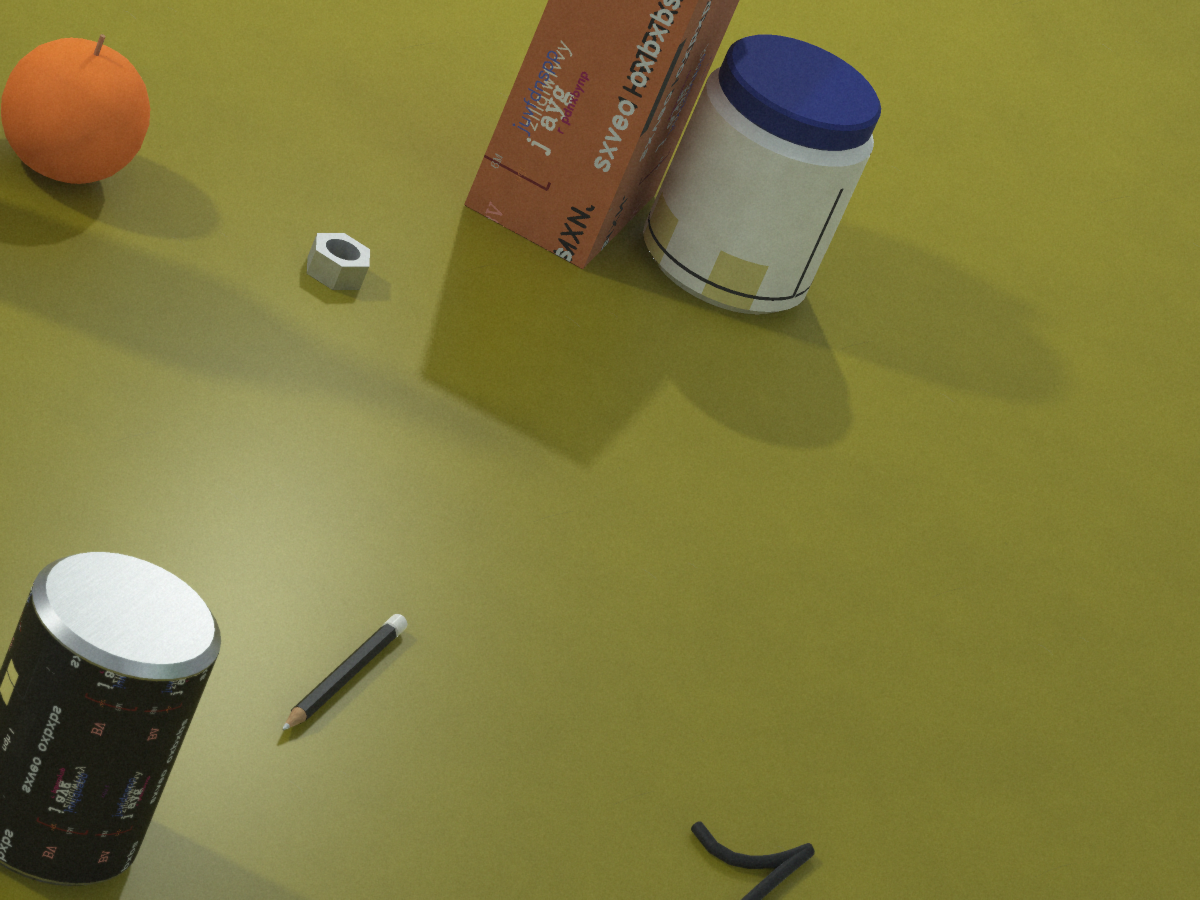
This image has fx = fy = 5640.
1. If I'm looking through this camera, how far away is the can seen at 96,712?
About 6.9 feet
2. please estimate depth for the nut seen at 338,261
About 8.4 feet
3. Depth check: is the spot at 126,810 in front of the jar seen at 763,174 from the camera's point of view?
Yes
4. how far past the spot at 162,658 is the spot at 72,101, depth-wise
About 1.4 feet
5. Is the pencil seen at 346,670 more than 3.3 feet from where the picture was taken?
Yes
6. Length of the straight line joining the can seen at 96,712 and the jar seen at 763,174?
About 2.1 feet
